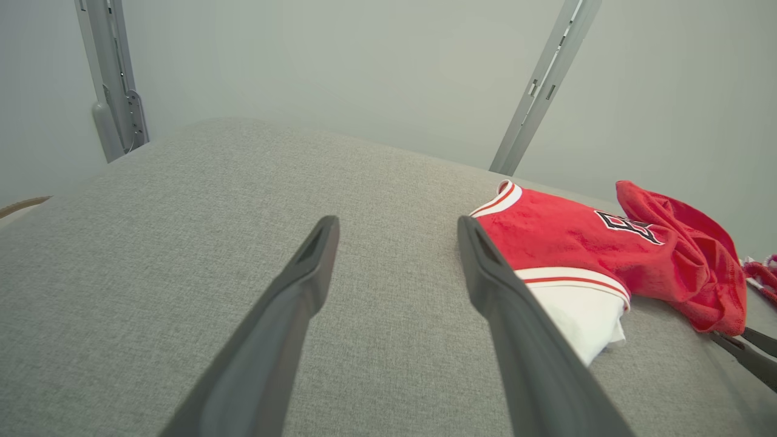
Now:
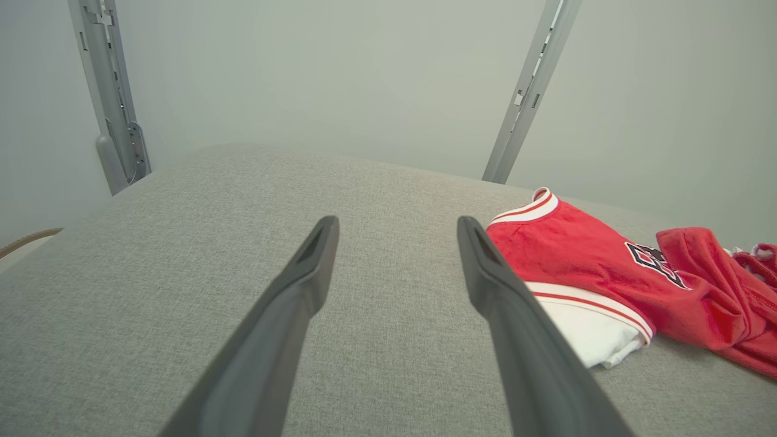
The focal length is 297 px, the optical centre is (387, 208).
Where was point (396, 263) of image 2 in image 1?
[402, 253]
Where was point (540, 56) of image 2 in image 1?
[558, 48]
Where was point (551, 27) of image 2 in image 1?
[571, 19]
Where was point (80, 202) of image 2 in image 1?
[74, 170]
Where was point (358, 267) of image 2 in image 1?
[362, 256]
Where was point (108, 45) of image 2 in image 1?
[108, 10]
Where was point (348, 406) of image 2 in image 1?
[346, 406]
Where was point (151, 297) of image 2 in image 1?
[138, 277]
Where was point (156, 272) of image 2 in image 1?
[145, 249]
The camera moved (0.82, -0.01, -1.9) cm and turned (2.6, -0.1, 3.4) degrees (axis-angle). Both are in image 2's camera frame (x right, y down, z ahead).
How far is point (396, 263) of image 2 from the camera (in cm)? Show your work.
In image 1: (402, 253)
Lens distortion: small
With the camera's turn undone = (402, 253) rotated by (-2.6, 0.1, -3.4) degrees = (406, 266)
Parallax in x = 406 - 396 = 10 px
Pixels from centre = 406 - 387 = 19 px
Depth = (focal length * move right - pixels from centre * move ahead) / parallax = (297 * 0.82 - 19 * (-1.9)) / 10 = (243.54 - (-36.1)) / 10 = 279.64 / 10 = 28.0 cm
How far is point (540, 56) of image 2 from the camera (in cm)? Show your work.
In image 1: (558, 48)
Lens distortion: small
With the camera's turn undone = (558, 48) rotated by (-2.6, 0.1, -3.4) degrees = (545, 55)
Parallax in x = 545 - 540 = 5 px, too small to triangulate
Estimated depth: about 69.4 cm
